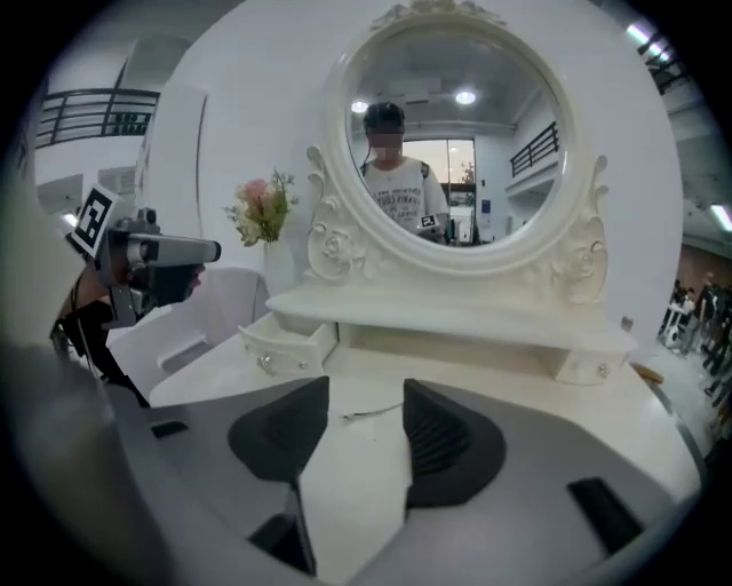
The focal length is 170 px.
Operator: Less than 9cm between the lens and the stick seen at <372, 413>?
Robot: No.
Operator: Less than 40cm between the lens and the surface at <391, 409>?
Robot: Yes.
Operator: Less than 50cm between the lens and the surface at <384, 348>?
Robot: Yes.
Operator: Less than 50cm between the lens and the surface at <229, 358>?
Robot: Yes.
